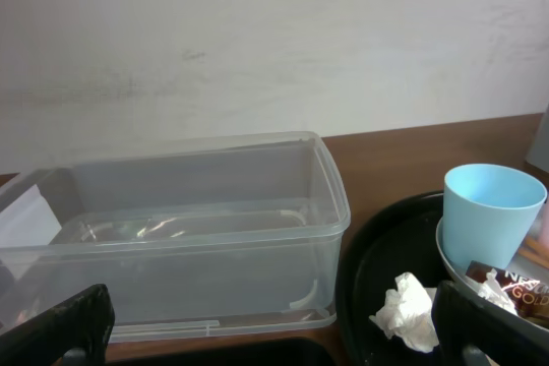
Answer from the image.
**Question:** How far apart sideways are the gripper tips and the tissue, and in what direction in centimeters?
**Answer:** Roughly 9.6 cm right for the tissue.

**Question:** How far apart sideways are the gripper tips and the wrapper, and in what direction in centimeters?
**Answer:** Roughly 19.0 cm right for the wrapper.

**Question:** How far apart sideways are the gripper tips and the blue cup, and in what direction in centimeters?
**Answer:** Roughly 17.8 cm right for the blue cup.

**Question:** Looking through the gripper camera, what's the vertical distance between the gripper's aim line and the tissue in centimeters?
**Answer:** That's 11.9 cm down, gripper frame.

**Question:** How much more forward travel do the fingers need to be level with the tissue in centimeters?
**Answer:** It's 10.4 cm.

